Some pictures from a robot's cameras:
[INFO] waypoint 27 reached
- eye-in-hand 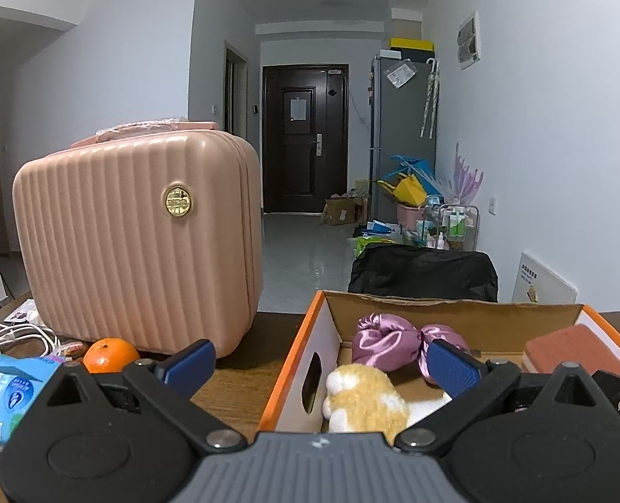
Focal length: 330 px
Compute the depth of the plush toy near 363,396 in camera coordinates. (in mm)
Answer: The depth is 219 mm.
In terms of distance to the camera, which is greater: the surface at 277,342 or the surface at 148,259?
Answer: The surface at 277,342 is the farther one.
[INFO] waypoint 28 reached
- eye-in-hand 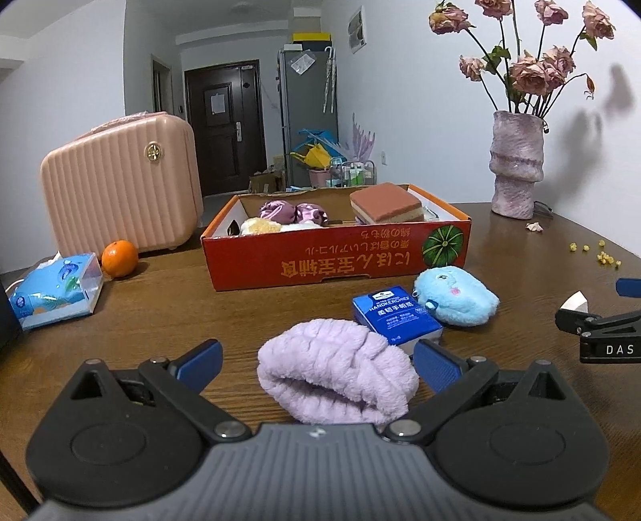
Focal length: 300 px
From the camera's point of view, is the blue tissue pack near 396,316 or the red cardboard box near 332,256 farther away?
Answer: Farther: the red cardboard box
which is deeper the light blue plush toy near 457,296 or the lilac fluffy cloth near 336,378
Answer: It would be the light blue plush toy.
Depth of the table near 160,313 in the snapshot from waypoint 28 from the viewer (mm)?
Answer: 319 mm, roughly.
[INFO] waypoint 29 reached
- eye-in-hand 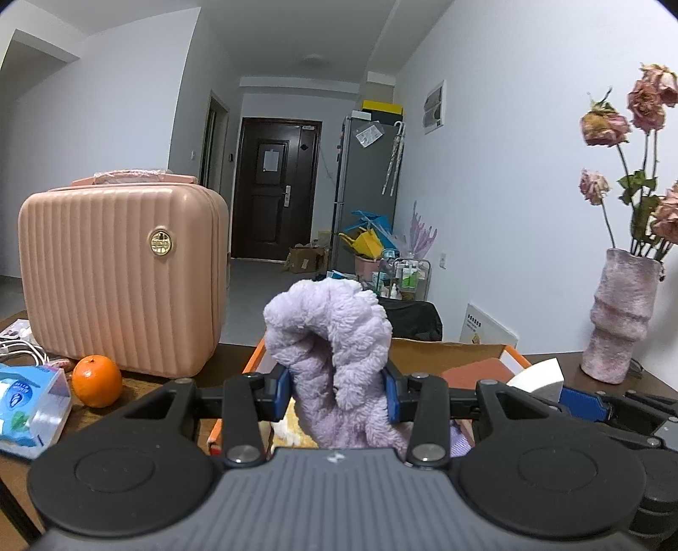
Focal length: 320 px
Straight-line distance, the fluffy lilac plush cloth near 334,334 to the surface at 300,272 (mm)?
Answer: About 4093 mm.
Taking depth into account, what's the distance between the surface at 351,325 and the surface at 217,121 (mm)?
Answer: Just about 4177 mm.
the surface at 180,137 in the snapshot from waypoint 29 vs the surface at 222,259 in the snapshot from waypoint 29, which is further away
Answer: Looks like the surface at 180,137 in the snapshot from waypoint 29.
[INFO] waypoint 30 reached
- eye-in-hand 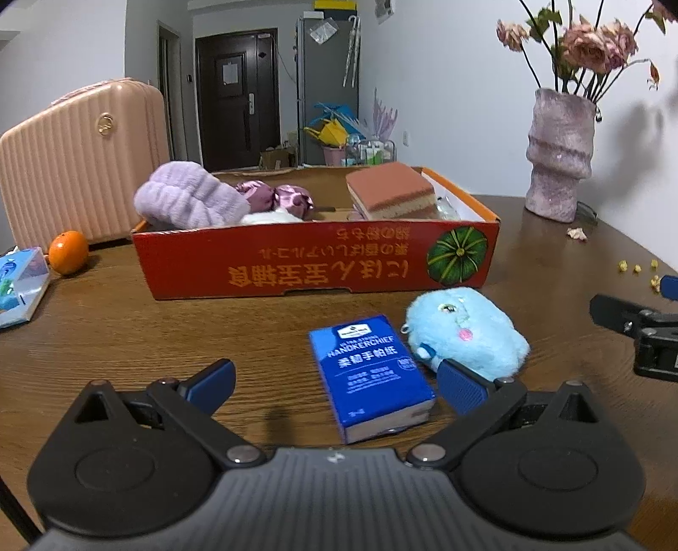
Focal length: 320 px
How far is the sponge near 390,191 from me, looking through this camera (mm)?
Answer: Approximately 298 mm.
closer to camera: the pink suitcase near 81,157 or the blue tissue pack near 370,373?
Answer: That would be the blue tissue pack.
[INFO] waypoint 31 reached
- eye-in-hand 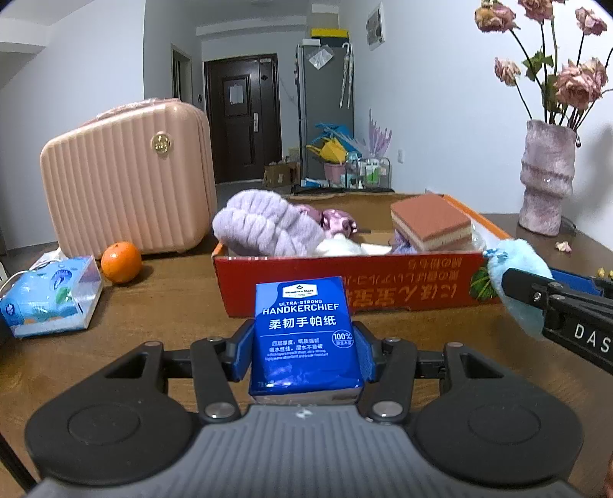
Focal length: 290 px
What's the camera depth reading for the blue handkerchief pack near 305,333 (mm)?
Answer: I'd estimate 139 mm.
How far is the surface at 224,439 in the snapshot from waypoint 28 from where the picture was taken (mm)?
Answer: It's roughly 56 mm from the lens.
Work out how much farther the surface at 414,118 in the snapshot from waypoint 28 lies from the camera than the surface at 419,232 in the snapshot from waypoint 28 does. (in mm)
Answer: I'd say 1039 mm.
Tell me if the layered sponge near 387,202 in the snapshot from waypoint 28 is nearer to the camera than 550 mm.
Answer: yep
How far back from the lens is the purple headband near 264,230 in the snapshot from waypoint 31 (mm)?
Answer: I'd estimate 254 mm.
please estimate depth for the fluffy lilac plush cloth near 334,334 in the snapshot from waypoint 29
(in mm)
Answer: Close to 118 mm.
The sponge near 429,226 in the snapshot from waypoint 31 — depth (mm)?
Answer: The depth is 305 mm.
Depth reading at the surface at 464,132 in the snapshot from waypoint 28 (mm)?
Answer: Its depth is about 1016 mm.
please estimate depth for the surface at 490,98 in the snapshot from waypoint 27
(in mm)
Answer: 1501 mm.
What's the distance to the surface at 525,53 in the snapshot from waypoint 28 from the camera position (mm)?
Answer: 326 mm, roughly.
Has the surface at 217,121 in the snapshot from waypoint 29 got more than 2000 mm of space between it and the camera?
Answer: yep
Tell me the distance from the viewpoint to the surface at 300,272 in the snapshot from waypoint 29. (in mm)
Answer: Roughly 4179 mm from the viewpoint.
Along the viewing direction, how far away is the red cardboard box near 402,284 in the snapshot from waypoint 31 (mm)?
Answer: About 268 mm from the camera.
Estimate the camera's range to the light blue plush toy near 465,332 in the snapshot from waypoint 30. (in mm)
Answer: 183 mm or so.
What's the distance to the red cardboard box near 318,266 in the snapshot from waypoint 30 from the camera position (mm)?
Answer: 264 mm.
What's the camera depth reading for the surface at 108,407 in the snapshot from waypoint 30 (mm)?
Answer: 69 mm.
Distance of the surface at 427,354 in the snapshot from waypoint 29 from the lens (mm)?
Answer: 407 mm, roughly.
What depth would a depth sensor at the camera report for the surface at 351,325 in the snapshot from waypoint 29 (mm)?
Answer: About 117 mm.
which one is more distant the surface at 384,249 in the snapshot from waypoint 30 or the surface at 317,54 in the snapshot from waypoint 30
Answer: The surface at 317,54 in the snapshot from waypoint 30.
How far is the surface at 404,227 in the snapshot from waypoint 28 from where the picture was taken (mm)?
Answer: I'd estimate 336 mm.
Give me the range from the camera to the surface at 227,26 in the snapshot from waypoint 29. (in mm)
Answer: I'd say 2248 mm.
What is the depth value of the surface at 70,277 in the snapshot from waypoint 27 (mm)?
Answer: Around 306 mm.
